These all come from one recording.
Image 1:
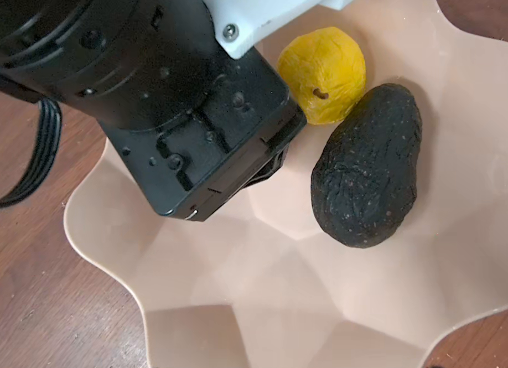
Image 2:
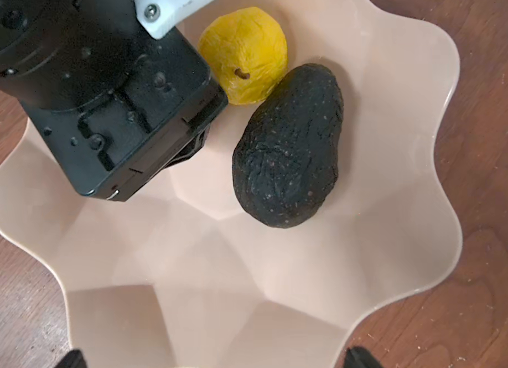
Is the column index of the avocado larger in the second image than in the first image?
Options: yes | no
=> no
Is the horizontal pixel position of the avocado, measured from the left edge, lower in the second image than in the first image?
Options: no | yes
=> yes
